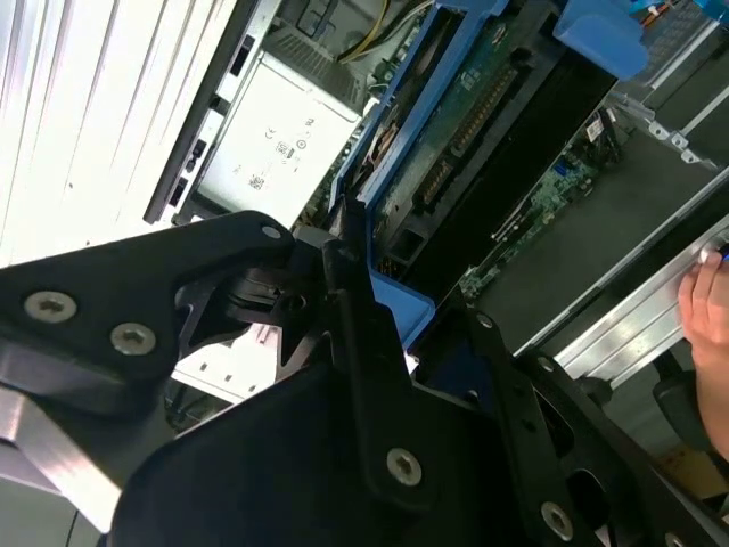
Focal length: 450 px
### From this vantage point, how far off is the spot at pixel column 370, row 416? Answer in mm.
approx. 69 mm

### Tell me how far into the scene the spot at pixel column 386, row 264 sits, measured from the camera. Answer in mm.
approx. 127 mm

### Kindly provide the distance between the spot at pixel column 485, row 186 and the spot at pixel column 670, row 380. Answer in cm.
approx. 80.3 cm

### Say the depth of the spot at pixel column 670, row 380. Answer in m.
approx. 0.731 m

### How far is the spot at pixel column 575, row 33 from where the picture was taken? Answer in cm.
approx. 9.2 cm

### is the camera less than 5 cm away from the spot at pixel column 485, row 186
no

